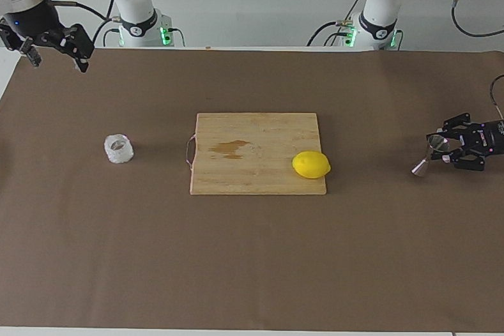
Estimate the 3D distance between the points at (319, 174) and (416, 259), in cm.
28.0
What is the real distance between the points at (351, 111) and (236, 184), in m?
0.404
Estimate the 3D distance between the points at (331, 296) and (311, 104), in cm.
51.9
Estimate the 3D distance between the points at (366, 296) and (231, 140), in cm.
47.7
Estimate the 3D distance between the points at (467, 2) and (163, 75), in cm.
152.2
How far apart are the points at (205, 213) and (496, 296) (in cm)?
65.0
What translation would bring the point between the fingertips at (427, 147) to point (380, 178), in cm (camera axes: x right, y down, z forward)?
-8.4, 8.2, 7.7
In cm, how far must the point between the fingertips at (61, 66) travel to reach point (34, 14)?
16.0
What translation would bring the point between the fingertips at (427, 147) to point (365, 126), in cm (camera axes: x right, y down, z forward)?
-9.5, -4.7, 16.8
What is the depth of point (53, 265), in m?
0.852
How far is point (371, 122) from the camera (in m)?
1.089
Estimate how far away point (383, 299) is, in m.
0.818
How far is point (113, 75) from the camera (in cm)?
118.3
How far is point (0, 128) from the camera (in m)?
1.057
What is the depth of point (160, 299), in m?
0.814
